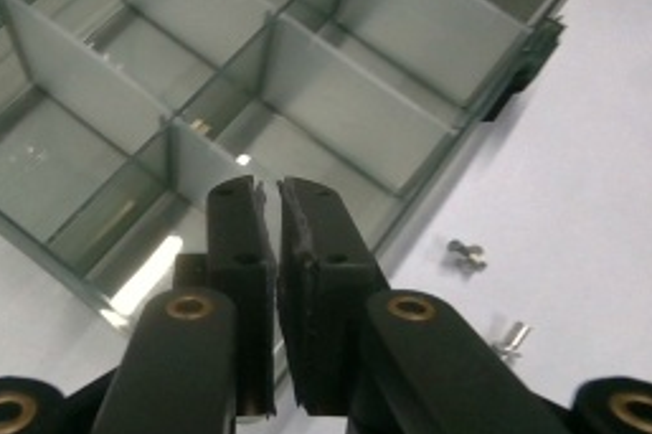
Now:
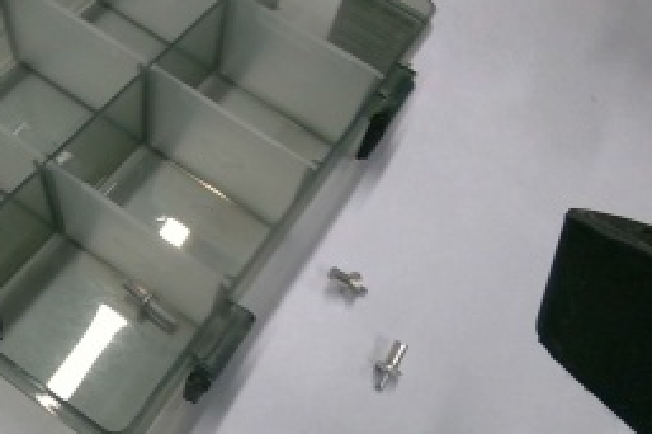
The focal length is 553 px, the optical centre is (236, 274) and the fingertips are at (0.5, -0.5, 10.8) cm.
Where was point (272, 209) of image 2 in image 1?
[394, 174]
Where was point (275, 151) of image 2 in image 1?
[410, 113]
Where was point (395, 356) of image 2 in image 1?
[515, 337]
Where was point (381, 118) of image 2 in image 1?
[521, 76]
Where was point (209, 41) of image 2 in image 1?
out of view
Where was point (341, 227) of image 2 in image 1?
[460, 195]
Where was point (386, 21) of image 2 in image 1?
out of view
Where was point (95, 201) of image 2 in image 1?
[219, 160]
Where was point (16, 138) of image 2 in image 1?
[141, 90]
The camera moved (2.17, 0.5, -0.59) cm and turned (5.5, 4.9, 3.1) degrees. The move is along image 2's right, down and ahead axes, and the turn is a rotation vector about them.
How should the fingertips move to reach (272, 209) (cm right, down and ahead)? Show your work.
Same point in image 1: (394, 174)
Lens distortion: small
Corrected for the turn = (394, 174) rotated by (-5.5, -4.9, -3.1) degrees = (338, 223)
Parallax in x = 338 − 272 = 66 px
Pixels from centre = 338 − 236 = 102 px
Depth = (focal length × move right − pixels from centre × move ahead) ÷ parallax = (553 × 2.17 − 102 × (-0.59)) ÷ 66 = (1200.01 − (-60.18)) ÷ 66 = 1260.19 ÷ 66 = 19.1 cm
Right of the camera = (x − centre x) × depth ÷ focal length = (272 − 236) × 19.1 ÷ 553 = 1.2 cm
Down from the camera = (y − centre y) × depth ÷ focal length = (209 − 274) × 19.1 ÷ 553 = -2.2 cm
From the fingertips = (right, down, depth) − fingertips = (1.2, -2.2, 19.1) − (0.5, -0.5, 10.8) = (0.7, -1.7, 8.3) cm
Between the fingers? no
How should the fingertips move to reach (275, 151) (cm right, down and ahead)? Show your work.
Same point in image 1: (410, 113)
Lens distortion: small
Corrected for the turn = (410, 113) rotated by (-5.5, -4.9, -3.1) degrees = (349, 165)
Parallax in x = 349 − 275 = 74 px
Pixels from centre = 349 − 236 = 113 px
Depth = (focal length × move right − pixels from centre × move ahead) ÷ parallax = (553 × 2.17 − 113 × (-0.59)) ÷ 74 = (1200.01 − (-66.67)) ÷ 74 = 1266.68 ÷ 74 = 17.1 cm
Right of the camera = (x − centre x) × depth ÷ focal length = (275 − 236) × 17.1 ÷ 553 = 1.2 cm
Down from the camera = (y − centre y) × depth ÷ focal length = (151 − 274) × 17.1 ÷ 553 = -3.8 cm
From the fingertips = (right, down, depth) − fingertips = (1.2, -3.8, 17.1) − (0.5, -0.5, 10.8) = (0.7, -3.3, 6.3) cm
Between the fingers? no
